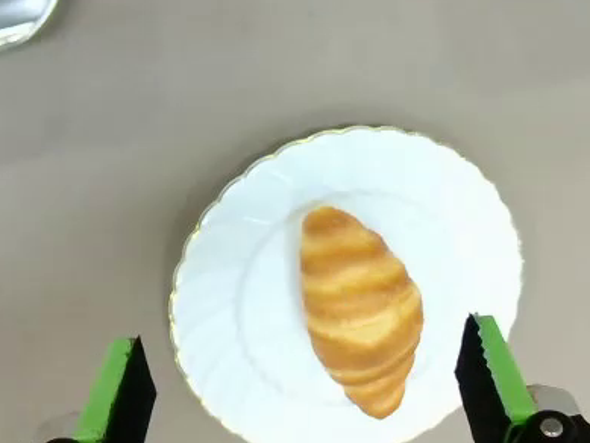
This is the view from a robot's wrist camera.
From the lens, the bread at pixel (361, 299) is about 29.3 centimeters away.
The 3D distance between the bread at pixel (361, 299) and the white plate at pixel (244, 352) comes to 8.3 centimeters.
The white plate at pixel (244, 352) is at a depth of 32.7 centimeters.
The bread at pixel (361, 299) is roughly 6.6 centimeters across.
